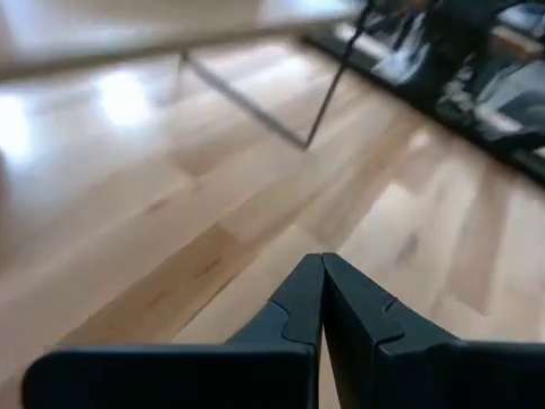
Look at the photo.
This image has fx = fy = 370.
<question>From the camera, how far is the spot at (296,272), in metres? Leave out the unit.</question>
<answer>0.090</answer>
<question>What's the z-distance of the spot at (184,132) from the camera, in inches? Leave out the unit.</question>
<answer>13.6</answer>
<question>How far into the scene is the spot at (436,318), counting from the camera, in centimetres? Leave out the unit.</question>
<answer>27.8</answer>
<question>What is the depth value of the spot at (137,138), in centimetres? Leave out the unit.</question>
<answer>32.2</answer>
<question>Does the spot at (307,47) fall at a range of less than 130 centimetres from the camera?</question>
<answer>yes</answer>
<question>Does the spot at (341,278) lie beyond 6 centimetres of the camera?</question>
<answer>yes</answer>
